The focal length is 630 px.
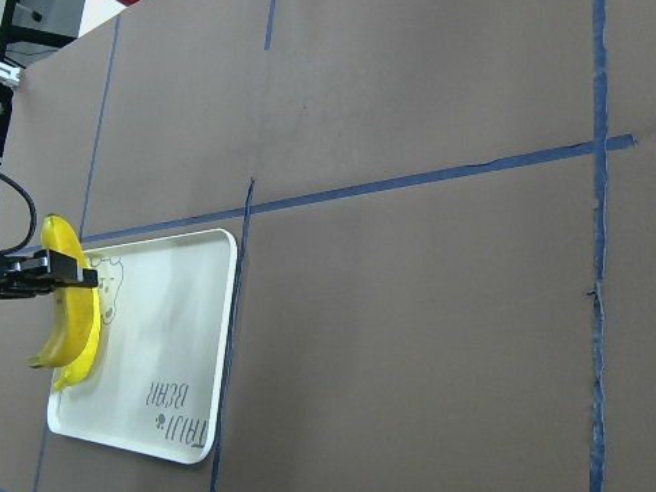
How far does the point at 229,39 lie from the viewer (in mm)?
838

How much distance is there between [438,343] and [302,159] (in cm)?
27.1

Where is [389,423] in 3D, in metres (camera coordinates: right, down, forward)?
(0.053, 0.153, 0.534)

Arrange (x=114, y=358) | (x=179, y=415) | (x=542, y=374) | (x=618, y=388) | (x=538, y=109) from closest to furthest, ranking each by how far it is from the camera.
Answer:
(x=618, y=388) < (x=542, y=374) < (x=538, y=109) < (x=179, y=415) < (x=114, y=358)

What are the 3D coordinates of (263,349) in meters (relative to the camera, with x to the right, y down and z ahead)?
(-0.068, 0.109, 0.661)

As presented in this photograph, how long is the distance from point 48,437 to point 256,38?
0.642 metres

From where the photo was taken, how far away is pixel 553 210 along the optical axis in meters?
0.480

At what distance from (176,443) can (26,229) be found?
24.57 inches

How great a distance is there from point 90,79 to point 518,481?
97.7 cm

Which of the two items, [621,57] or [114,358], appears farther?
[114,358]

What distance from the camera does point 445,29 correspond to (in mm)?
595

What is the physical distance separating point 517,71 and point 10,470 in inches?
36.92

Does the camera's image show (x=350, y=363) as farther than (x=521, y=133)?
Yes

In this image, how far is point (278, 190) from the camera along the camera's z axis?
70.3 centimetres

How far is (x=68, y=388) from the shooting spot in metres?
0.911

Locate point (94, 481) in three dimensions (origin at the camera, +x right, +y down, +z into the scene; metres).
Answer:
(-0.305, 0.308, 0.815)

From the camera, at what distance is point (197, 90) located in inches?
34.06

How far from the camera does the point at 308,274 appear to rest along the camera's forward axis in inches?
25.26

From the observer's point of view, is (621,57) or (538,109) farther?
(538,109)

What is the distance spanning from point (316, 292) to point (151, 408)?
291 millimetres

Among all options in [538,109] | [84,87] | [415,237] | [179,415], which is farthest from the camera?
[84,87]

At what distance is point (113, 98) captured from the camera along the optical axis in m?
1.031

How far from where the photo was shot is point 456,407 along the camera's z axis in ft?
1.624
